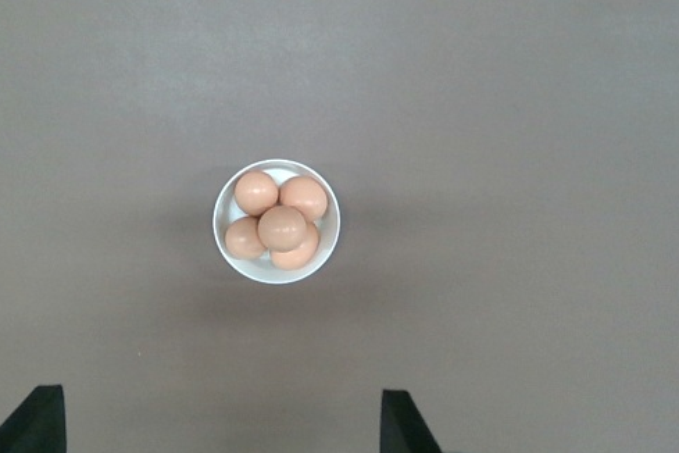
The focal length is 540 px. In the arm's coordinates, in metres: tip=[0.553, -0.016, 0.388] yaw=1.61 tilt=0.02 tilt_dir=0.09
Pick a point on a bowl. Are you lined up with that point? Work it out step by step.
Bowl: at (275, 220)
Going straight down, the gripper lands at: (247, 219)
Gap right in the image ≈ 0.026 m
Gap up in the image ≈ 0.003 m
Image right, in the arm's axes = (cos(yaw), sin(yaw)) = (cos(1.61), sin(1.61)) = (-0.039, 0.999)
Image up, in the arm's axes = (-sin(yaw), cos(yaw)) = (-0.999, -0.039)
Move = gap right × image right + gap up × image up = 0.026 × (-0.039, 0.999) + 0.003 × (-0.999, -0.039) = (-0.004, 0.026) m
Target = tip + move = (0.553, -0.016) + (-0.004, 0.026) = (0.549, 0.010) m
Distance to move = √((-0.004)² + 0.026²) = 0.026 m
Lined up (within 0.02 m)? 0.026 ≥ 0.02, so no
